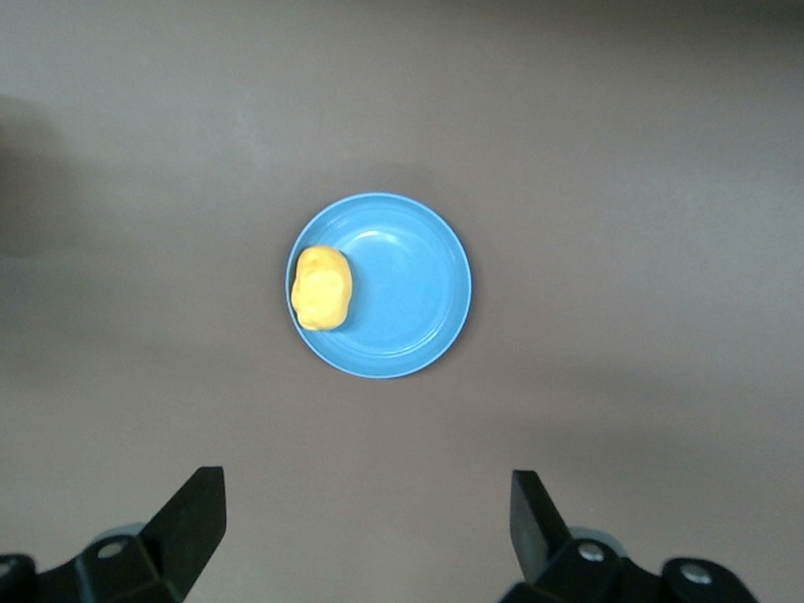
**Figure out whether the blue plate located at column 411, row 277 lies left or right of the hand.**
right

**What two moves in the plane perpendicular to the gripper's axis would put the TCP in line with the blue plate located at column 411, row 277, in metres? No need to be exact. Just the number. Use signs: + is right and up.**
(0.02, 0.05)

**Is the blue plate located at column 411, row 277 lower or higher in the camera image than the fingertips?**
higher

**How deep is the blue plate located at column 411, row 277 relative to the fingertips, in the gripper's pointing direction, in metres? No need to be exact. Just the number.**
0.38

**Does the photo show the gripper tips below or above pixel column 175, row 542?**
above

